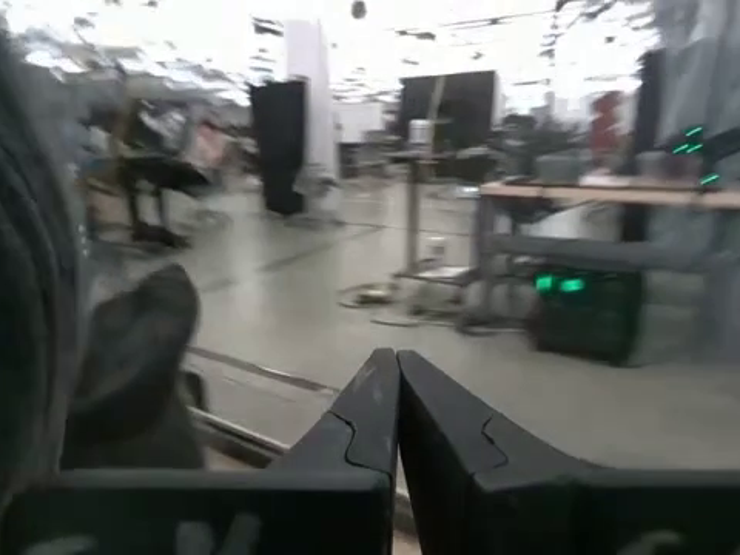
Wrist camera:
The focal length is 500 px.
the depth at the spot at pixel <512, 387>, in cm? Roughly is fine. 238cm
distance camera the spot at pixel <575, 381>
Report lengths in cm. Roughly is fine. 242cm
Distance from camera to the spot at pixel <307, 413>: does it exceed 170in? no
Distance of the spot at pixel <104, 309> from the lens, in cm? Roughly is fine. 43cm
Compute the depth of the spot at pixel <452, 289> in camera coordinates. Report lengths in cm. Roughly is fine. 358cm
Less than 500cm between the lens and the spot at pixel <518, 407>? yes
